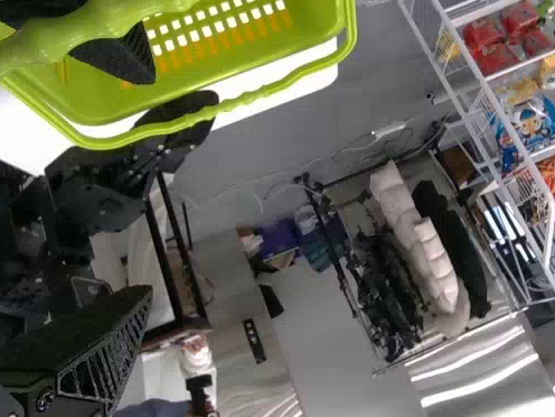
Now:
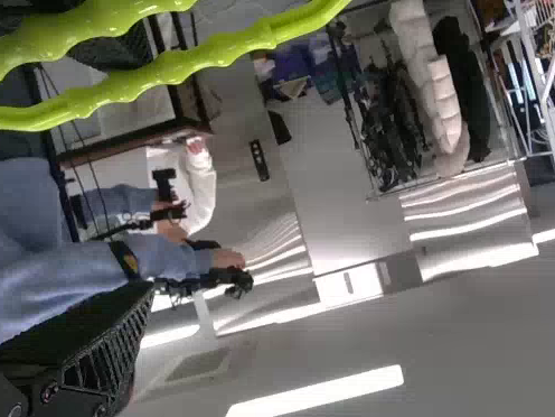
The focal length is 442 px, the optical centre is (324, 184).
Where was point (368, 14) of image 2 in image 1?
[349, 185]
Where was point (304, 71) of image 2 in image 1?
[292, 242]
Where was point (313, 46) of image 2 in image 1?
[299, 218]
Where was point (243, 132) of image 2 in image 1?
[234, 308]
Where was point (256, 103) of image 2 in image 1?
[247, 278]
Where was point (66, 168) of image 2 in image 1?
hidden
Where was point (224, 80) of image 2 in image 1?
[214, 260]
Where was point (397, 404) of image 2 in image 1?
out of view
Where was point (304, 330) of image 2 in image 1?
out of view
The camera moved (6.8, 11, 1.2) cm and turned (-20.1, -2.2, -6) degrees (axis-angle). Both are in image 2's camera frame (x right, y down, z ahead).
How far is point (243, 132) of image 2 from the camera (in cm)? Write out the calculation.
In image 1: (234, 308)
Lens distortion: small
Corrected for the turn = (234, 308) rotated by (20.1, 2.2, 6) degrees = (250, 141)
Disparity in y = 141 - 132 = 9 px, too small to triangulate
Depth ≈ 388.0 cm
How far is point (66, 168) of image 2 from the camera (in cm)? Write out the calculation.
In image 1: hidden, so can't triangulate
Depth ≈ 170.6 cm
